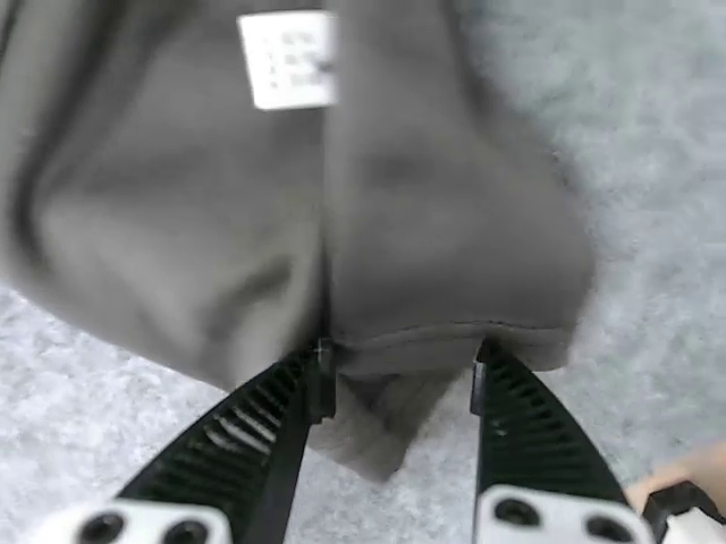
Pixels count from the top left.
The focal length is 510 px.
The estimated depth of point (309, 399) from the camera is 116 mm.
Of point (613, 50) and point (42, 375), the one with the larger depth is point (42, 375).
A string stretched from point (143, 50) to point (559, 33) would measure 93 mm.
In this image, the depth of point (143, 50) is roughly 112 mm.
